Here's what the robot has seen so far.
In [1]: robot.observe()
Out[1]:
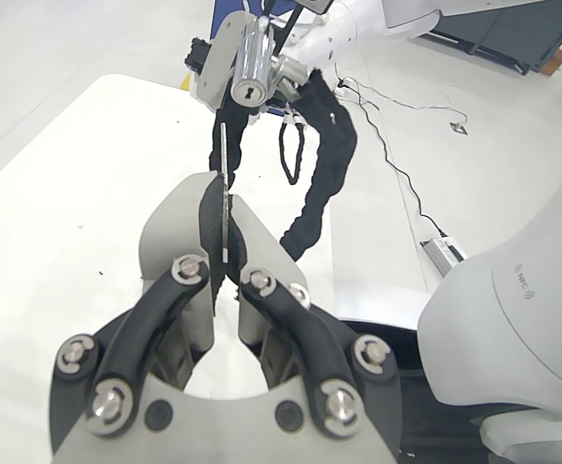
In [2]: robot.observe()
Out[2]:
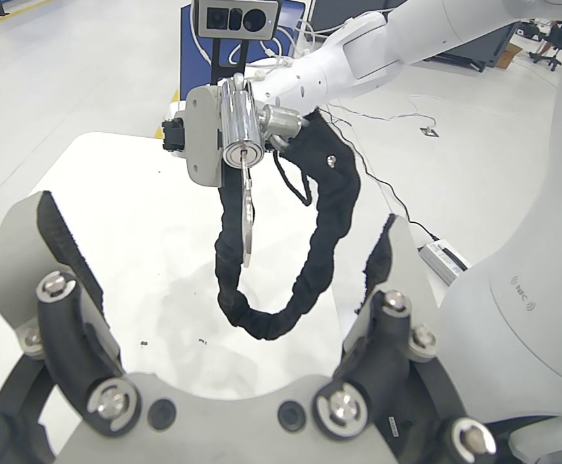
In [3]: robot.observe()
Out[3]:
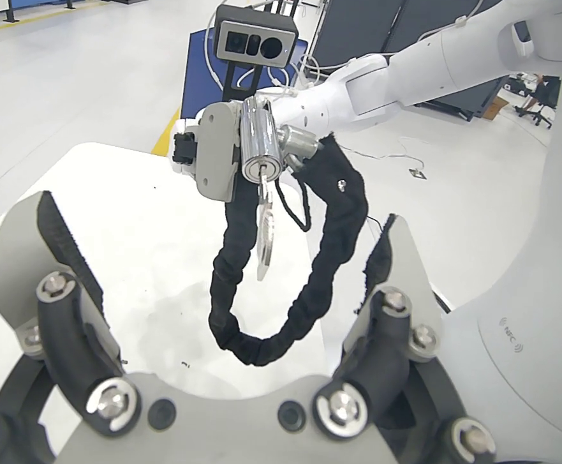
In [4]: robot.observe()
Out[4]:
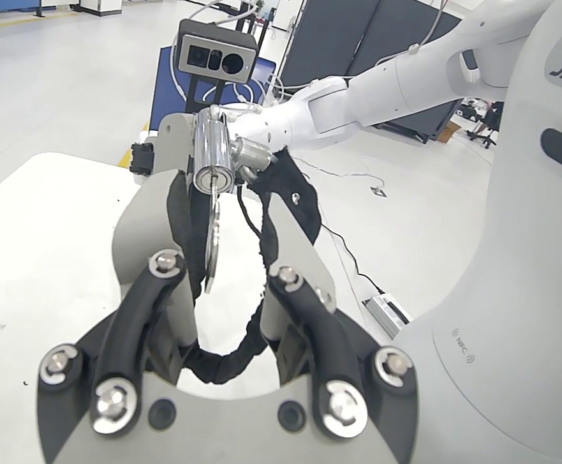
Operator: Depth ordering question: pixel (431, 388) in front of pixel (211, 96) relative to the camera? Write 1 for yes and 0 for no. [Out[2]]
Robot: 1
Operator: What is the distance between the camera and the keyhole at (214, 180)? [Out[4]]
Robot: That's 13.4 cm.
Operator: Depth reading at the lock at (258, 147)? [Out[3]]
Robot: I'd estimate 14.0 cm.
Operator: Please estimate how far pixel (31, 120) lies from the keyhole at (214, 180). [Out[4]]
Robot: The distance is about 240.9 cm.
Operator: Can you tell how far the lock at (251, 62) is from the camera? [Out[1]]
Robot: Roughly 13.7 cm from the viewpoint.
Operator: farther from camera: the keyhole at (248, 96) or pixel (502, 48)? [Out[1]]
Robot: Pixel (502, 48) is the farther one.
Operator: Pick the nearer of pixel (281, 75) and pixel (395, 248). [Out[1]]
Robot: Pixel (281, 75) is closest.
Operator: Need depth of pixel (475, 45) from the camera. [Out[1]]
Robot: It's roughly 361.4 cm from the lens.
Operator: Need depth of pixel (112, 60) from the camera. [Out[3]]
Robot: Depth: 269.5 cm.
